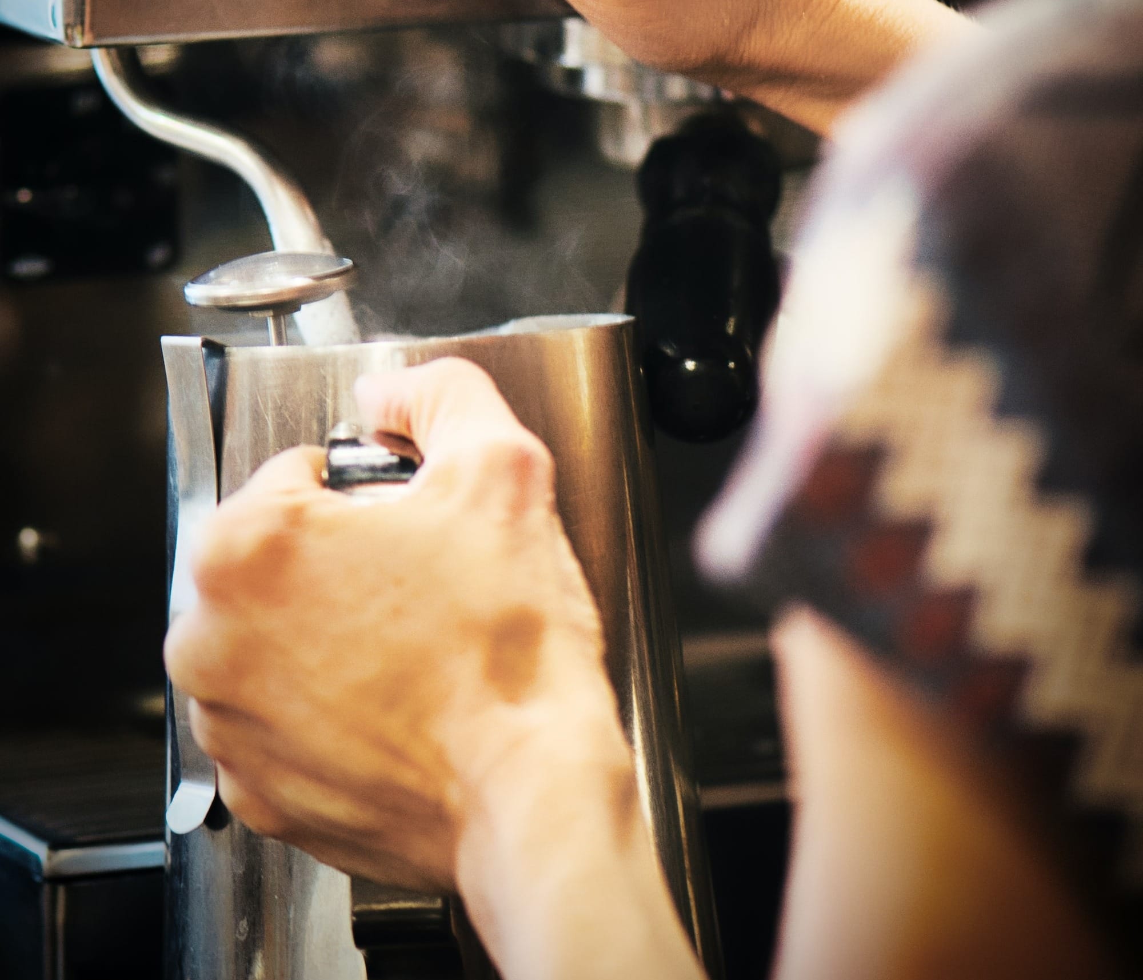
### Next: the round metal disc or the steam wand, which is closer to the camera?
It looks like the round metal disc is nearer.

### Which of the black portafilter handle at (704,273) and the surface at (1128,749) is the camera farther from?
The black portafilter handle at (704,273) is further.

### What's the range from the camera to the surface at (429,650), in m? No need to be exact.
It's roughly 0.32 m from the lens.

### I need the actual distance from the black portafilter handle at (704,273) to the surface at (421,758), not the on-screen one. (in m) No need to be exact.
It comes to 0.14 m.

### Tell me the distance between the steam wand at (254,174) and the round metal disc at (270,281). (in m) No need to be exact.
Roughly 0.07 m.

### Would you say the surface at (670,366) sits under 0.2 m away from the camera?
No

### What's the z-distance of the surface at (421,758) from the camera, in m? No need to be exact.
I'd estimate 0.32 m.

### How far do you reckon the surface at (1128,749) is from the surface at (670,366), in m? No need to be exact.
Around 0.14 m.

